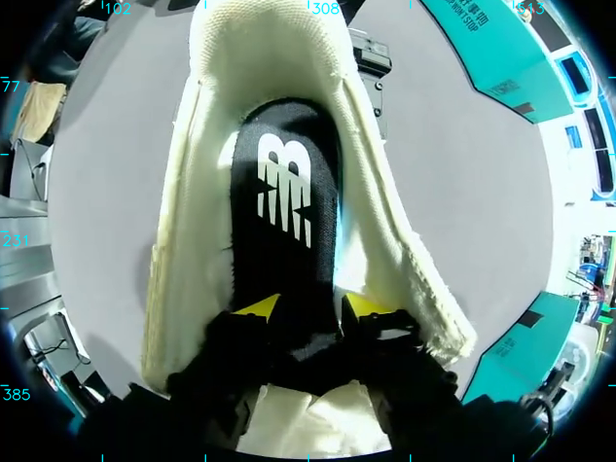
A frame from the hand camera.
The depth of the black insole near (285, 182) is 10.2 cm.
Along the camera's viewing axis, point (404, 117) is 15.0 cm out.
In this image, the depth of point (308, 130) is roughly 9.9 cm.
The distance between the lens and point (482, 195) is 16.7 cm.
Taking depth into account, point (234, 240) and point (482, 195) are 24.6 cm apart.
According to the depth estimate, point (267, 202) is 10.4 cm from the camera.
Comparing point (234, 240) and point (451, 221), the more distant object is point (451, 221).
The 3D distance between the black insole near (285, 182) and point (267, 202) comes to 1.4 cm.
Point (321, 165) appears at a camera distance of 10.1 cm.
